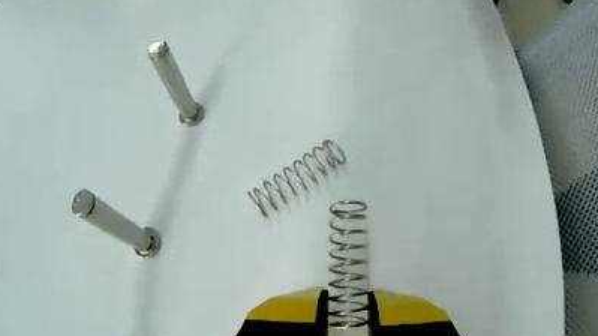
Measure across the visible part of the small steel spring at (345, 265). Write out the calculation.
Actual span: about 1.8 cm
Opposite edges: (328, 265), (367, 265)
Span in pixels = 367 - 328 = 39 px
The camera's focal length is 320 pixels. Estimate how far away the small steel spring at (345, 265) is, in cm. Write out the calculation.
Depth = focal length * actual span / span in pixels = 320 * 1.8 / 39 = 14.8 cm
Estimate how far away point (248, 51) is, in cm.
21.3
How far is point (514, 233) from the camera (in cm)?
15.3
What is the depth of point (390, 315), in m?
0.087
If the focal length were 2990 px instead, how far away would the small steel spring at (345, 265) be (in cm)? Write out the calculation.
Depth = focal length * actual span / span in pixels = 2990 * 1.8 / 39 = 138.0 cm
